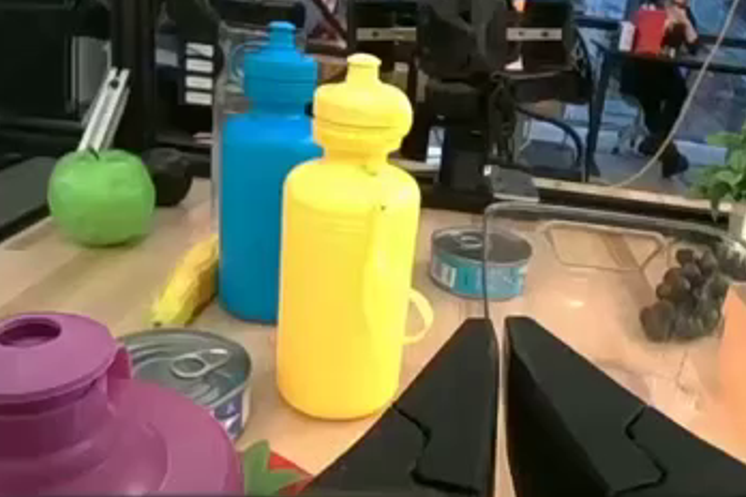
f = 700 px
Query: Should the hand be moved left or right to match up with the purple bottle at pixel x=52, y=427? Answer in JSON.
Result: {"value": "left"}
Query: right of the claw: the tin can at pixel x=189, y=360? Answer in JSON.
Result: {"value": false}
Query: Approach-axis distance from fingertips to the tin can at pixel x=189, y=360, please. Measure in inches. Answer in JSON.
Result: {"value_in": 9.1}
